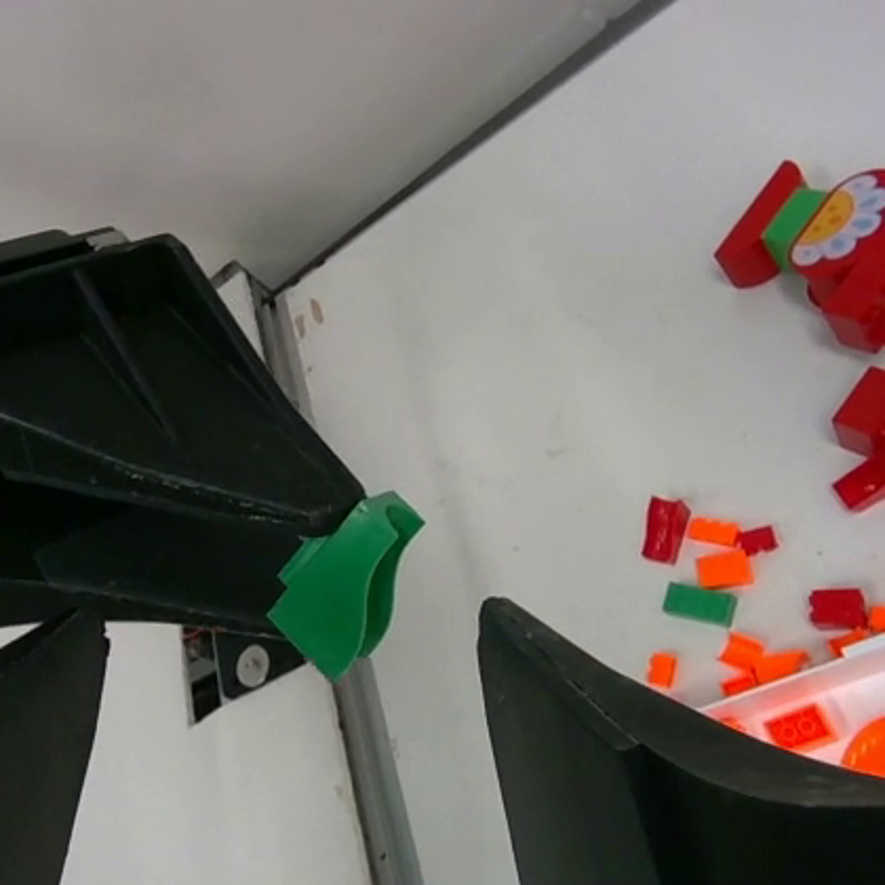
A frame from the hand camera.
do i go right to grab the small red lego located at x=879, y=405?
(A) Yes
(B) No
(A)
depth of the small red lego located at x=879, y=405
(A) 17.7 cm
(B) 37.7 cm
(B)
